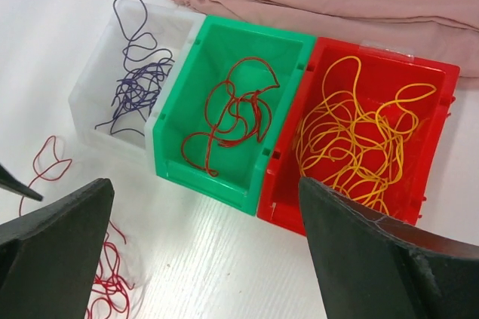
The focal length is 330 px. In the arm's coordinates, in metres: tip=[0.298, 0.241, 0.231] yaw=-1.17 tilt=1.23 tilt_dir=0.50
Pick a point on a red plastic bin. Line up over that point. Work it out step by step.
Red plastic bin: at (391, 70)
Going straight down, the gripper lands at: (264, 225)
Offset right in the image ≈ 0.131 m
Offset up in the image ≈ 0.126 m
Image right, in the arm's axes = (cos(yaw), sin(yaw)) = (cos(-1.17), sin(-1.17)) = (0.390, -0.921)
Image up, in the arm's axes = (-sin(yaw), cos(yaw)) = (0.921, 0.390)
Move = offset right * image right + offset up * image up = 0.131 * (0.390, -0.921) + 0.126 * (0.921, 0.390) = (0.167, -0.072) m
Target = tip + move = (0.298, 0.241) + (0.167, -0.072) = (0.465, 0.169) m
Length of the move = sqrt(0.167^2 + (-0.072)^2) = 0.182 m
Lined up before the move (within 0.02 m)? 0.182 >= 0.02, so no
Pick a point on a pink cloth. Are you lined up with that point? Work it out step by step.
Pink cloth: at (446, 11)
Going straight down, the gripper lands at: (264, 225)
Offset right in the image ≈ 0.206 m
Offset up in the image ≈ 0.208 m
Image right, in the arm's axes = (cos(yaw), sin(yaw)) = (cos(-1.17), sin(-1.17)) = (0.390, -0.921)
Image up, in the arm's axes = (-sin(yaw), cos(yaw)) = (0.921, 0.390)
Move = offset right * image right + offset up * image up = 0.206 * (0.390, -0.921) + 0.208 * (0.921, 0.390) = (0.272, -0.109) m
Target = tip + move = (0.298, 0.241) + (0.272, -0.109) = (0.570, 0.132) m
Length of the move = sqrt(0.272^2 + (-0.109)^2) = 0.293 m
Lined up (within 0.02 m)? 0.293 >= 0.02, so no
